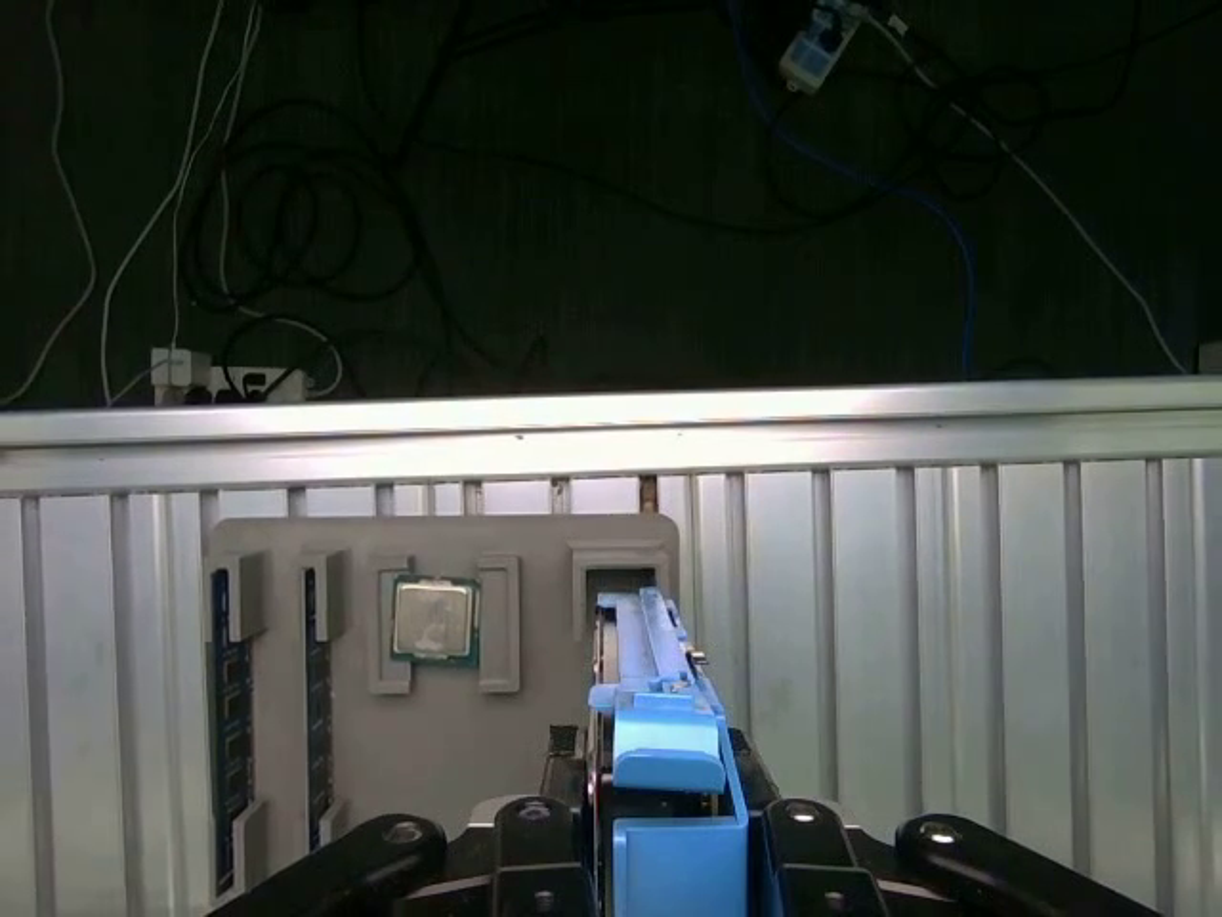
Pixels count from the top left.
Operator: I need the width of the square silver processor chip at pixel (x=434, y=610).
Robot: around 3.5 centimeters
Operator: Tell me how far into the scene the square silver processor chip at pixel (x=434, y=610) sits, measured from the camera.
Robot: around 32.2 centimeters
